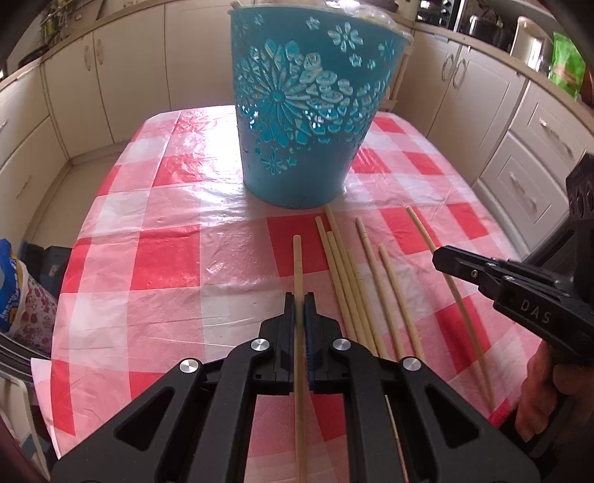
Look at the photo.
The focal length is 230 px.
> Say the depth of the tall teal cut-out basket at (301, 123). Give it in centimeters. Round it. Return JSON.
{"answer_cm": 13}
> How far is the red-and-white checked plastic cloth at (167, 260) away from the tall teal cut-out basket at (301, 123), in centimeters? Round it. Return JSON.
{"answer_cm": 13}
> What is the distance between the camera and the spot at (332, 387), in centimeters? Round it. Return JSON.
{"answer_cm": 6}
